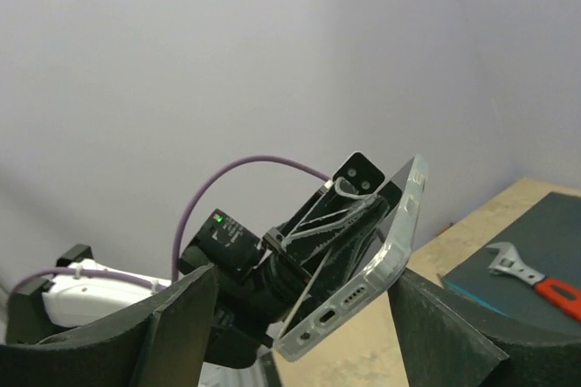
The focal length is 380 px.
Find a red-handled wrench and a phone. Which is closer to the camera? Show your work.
Red-handled wrench: pixel (579, 306), depth ≈ 48.6 cm
Phone: pixel (363, 275), depth ≈ 13.4 cm
Compare the depths: 13.4 < 48.6
Answer: phone
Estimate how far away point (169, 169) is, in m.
0.706
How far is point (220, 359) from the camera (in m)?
0.366
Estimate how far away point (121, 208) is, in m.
0.697
